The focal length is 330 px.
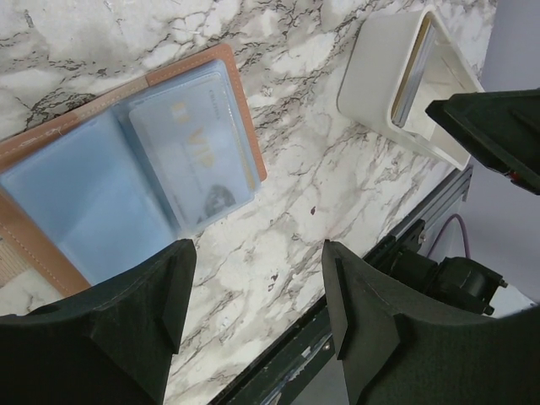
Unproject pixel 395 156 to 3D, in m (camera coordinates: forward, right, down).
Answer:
(0.437, 0.162, -0.066)

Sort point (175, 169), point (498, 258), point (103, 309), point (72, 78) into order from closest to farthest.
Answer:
1. point (103, 309)
2. point (72, 78)
3. point (175, 169)
4. point (498, 258)

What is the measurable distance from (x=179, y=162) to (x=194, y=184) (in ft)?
0.059

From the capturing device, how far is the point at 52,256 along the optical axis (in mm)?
177

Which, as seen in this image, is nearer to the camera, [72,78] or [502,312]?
[72,78]

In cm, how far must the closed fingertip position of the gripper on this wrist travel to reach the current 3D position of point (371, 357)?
7.6

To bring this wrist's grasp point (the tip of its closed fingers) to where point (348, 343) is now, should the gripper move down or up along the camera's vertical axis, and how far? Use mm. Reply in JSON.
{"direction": "down", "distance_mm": 26}

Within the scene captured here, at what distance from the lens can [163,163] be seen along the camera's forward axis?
195mm

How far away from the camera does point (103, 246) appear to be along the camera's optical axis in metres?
0.188

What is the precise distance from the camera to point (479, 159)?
11.60 inches

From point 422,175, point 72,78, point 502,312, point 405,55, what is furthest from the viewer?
point 422,175

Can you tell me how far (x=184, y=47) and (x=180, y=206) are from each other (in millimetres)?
96

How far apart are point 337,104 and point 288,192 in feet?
0.314

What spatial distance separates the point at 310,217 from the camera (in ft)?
1.135

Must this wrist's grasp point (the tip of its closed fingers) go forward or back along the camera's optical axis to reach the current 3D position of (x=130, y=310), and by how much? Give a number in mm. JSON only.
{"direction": "back", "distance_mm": 64}

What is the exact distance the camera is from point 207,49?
0.659 ft

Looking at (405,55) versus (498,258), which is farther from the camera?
(498,258)

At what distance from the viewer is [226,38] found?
8.29 inches

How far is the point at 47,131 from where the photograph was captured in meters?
0.158

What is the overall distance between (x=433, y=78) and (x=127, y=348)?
40.1 cm

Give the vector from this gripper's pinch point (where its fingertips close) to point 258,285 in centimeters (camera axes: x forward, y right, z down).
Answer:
(17.6, -0.7, 5.9)

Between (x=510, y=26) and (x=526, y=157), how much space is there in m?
0.442

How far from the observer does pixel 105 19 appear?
0.530 feet

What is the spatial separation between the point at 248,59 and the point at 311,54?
0.066 m

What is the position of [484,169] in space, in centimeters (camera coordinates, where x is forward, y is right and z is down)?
(64.9, 42.0, -7.4)

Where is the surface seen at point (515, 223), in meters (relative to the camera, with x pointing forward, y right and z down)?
(0.656, 0.486, 0.033)

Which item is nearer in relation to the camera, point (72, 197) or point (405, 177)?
point (72, 197)
